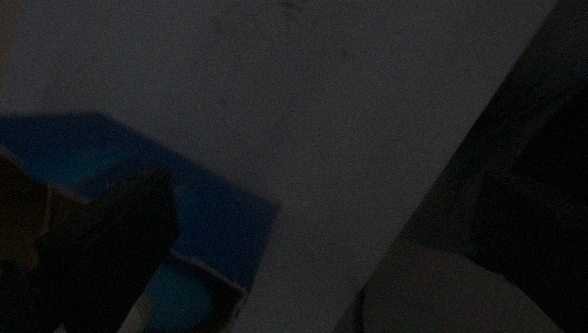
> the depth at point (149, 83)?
The picture puts point (149, 83) at a depth of 34.2 cm.
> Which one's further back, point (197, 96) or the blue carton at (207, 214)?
Between point (197, 96) and the blue carton at (207, 214), the more distant from the lens is point (197, 96).
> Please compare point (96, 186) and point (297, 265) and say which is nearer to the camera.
For point (96, 186) versus point (297, 265), closer to the camera is point (96, 186).
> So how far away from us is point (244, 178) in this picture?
Point (244, 178) lies at roughly 35.9 cm from the camera.
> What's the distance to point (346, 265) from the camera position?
The range from the camera to point (346, 265) is 37.7 cm.
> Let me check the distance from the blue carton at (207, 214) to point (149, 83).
Going straight from the blue carton at (207, 214) to point (149, 83) covers 17.8 cm.
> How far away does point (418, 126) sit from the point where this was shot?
The estimated depth of point (418, 126) from the camera is 33.3 cm.
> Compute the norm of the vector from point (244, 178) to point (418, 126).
The distance separating point (244, 178) and point (418, 126) is roughly 20.6 cm.
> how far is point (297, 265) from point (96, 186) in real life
The distance separating point (96, 186) and point (297, 265) is roughly 24.5 cm.
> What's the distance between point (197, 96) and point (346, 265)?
Going straight from point (197, 96) to point (346, 265) covers 27.0 cm.
